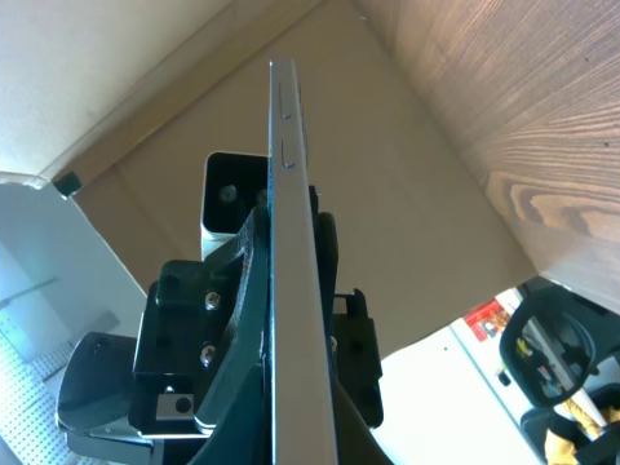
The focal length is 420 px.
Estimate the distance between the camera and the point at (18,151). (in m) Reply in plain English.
0.745 m, roughly.
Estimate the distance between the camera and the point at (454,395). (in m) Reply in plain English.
2.285 m, roughly.
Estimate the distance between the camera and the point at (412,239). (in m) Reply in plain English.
0.814 m, roughly.
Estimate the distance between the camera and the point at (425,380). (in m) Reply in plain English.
2.290 m, roughly.
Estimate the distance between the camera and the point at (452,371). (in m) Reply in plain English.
2.276 m, roughly.
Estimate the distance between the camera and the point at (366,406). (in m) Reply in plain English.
0.169 m, roughly.
